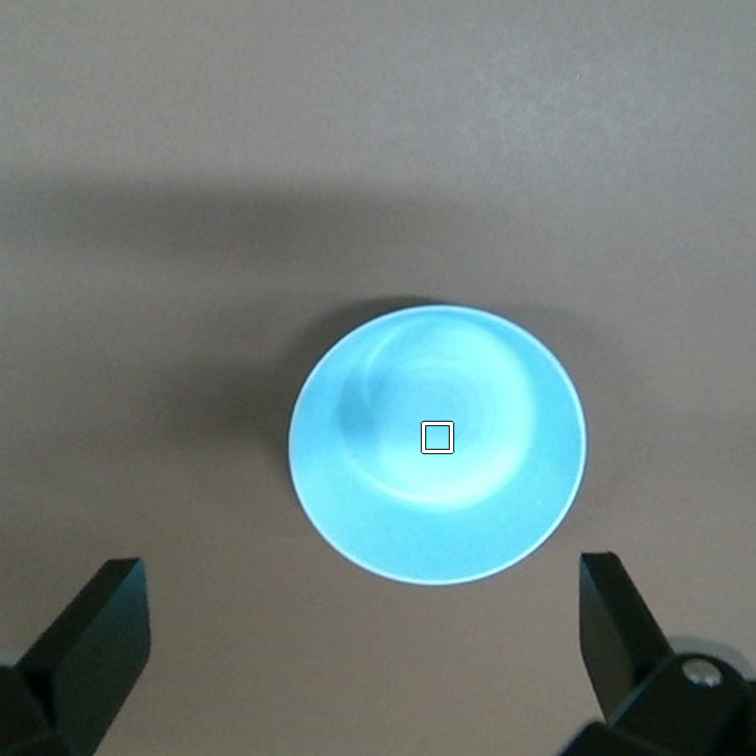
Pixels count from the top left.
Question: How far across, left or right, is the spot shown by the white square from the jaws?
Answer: Right by 24 millimetres.

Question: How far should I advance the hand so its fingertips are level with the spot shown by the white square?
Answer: 178 millimetres.

